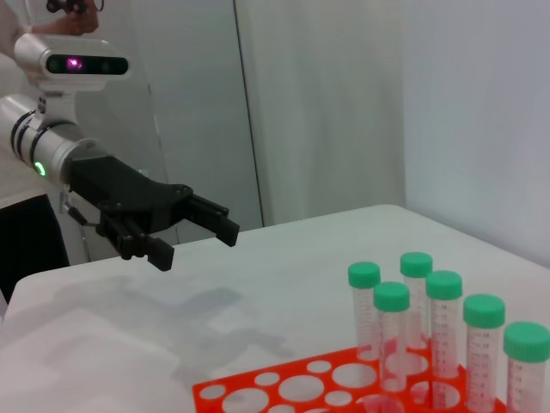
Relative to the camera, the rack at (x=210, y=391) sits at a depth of 14 in.
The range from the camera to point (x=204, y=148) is 81 in.
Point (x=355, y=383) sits 14 in from the camera.
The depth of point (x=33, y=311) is 25 in.
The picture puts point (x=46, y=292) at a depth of 27 in.
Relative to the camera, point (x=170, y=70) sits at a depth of 77 in.
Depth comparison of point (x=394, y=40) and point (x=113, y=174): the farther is point (x=394, y=40).
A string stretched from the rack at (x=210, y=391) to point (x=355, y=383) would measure 4 in.
